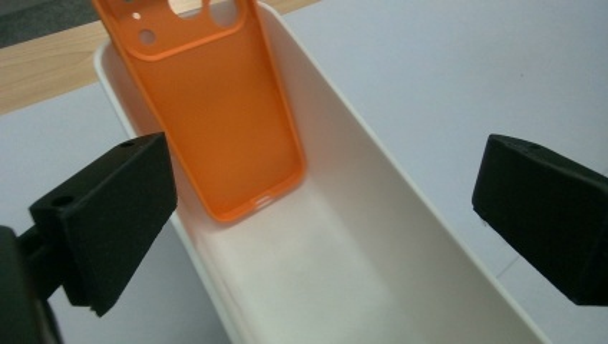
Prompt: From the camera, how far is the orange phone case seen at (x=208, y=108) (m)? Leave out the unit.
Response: 0.179

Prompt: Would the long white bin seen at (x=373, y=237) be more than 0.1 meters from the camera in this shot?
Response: Yes.

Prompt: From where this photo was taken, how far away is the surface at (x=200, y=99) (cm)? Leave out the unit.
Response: 17.5

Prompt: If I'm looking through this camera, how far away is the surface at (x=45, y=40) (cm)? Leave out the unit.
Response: 29.1

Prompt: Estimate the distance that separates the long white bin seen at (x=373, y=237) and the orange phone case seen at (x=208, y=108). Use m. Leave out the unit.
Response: 0.126

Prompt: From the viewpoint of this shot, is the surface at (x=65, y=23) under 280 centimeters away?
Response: Yes.

